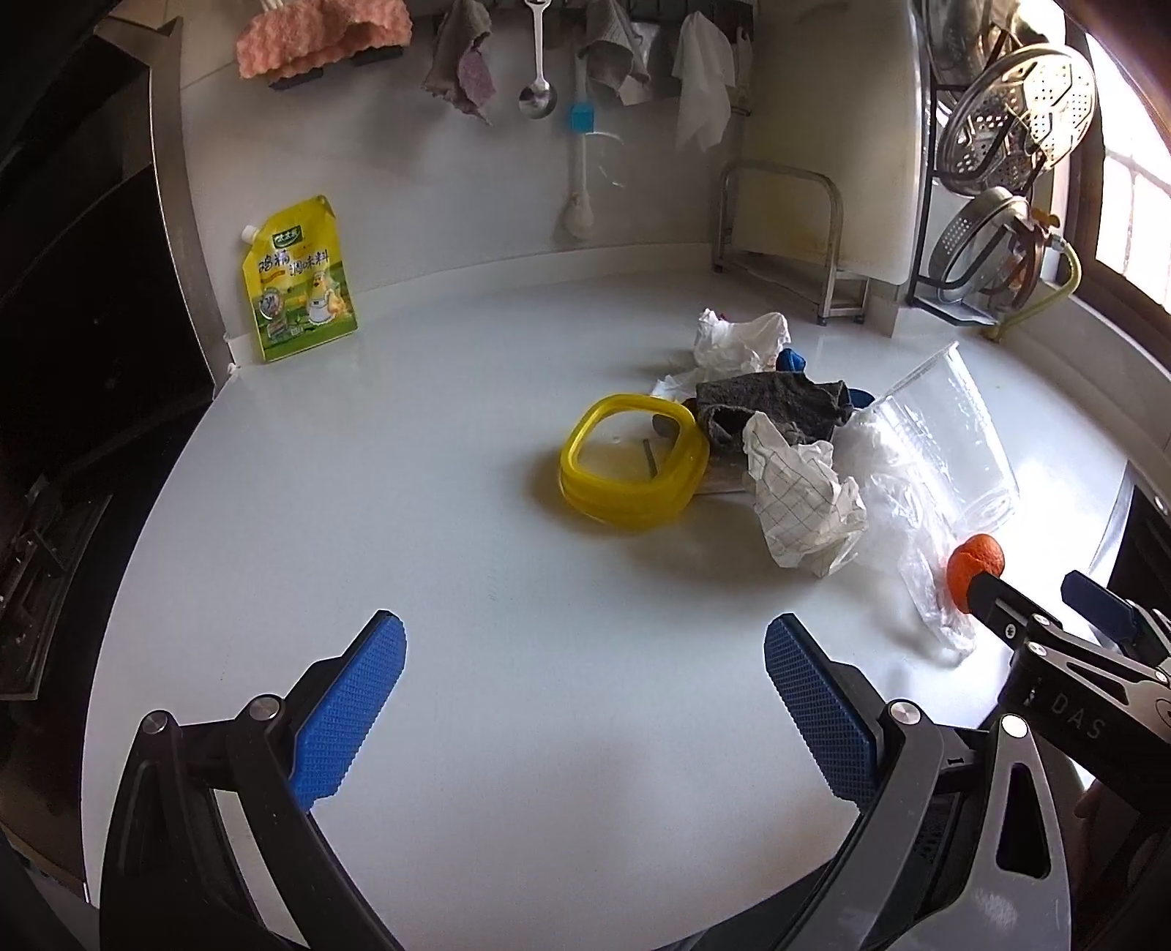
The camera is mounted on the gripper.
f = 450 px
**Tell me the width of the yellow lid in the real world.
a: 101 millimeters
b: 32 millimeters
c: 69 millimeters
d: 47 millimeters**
c

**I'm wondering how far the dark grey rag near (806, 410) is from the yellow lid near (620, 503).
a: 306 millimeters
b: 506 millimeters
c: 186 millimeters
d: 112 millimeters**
d

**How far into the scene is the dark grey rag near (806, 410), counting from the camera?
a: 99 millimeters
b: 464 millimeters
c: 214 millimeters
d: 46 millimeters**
c

